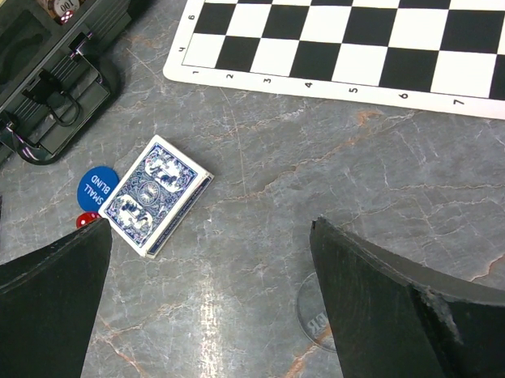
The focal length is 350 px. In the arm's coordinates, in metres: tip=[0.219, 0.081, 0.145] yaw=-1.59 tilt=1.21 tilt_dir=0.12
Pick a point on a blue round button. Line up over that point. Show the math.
Blue round button: pixel (100, 180)
Where the gripper would land: (273, 254)
Error right in the picture ≈ -0.168 m
Error up in the picture ≈ 0.078 m
Picture right, in the arm's axes = (cos(yaw), sin(yaw)) = (cos(-1.59), sin(-1.59)) = (-0.019, -1.000)
Picture up, in the arm's axes = (-sin(yaw), cos(yaw)) = (1.000, -0.019)
Move = error right * picture right + error up * picture up = -0.168 * (-0.019, -1.000) + 0.078 * (1.000, -0.019) = (0.081, 0.167) m
Goal = tip + move = (0.219, 0.081) + (0.081, 0.167) = (0.300, 0.248) m
Length of the move = sqrt(0.081^2 + 0.167^2) = 0.186 m
Already lined up (within 0.02 m)? 0.186 >= 0.02, so no
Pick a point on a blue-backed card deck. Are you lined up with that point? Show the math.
Blue-backed card deck: pixel (164, 183)
Where the gripper would land: (273, 254)
Error right in the picture ≈ -0.087 m
Error up in the picture ≈ 0.062 m
Picture right, in the arm's axes = (cos(yaw), sin(yaw)) = (cos(-1.59), sin(-1.59)) = (-0.019, -1.000)
Picture up, in the arm's axes = (-sin(yaw), cos(yaw)) = (1.000, -0.019)
Move = error right * picture right + error up * picture up = -0.087 * (-0.019, -1.000) + 0.062 * (1.000, -0.019) = (0.064, 0.086) m
Goal = tip + move = (0.219, 0.081) + (0.064, 0.086) = (0.283, 0.167) m
Length of the move = sqrt(0.064^2 + 0.086^2) = 0.107 m
Lined up (within 0.02 m)? 0.107 >= 0.02, so no
